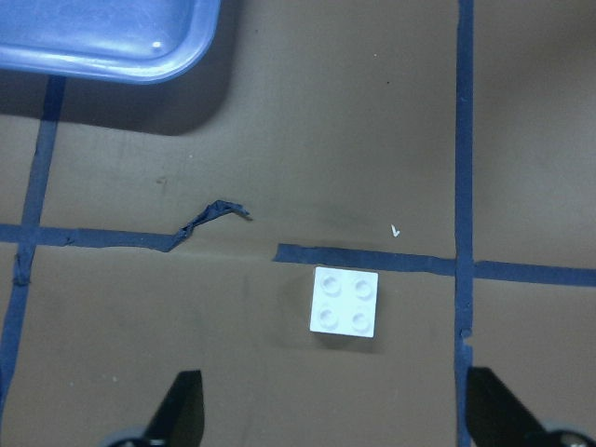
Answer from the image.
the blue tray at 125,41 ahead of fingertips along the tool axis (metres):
0.109
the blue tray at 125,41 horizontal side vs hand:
left
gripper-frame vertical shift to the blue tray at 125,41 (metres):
up by 0.157
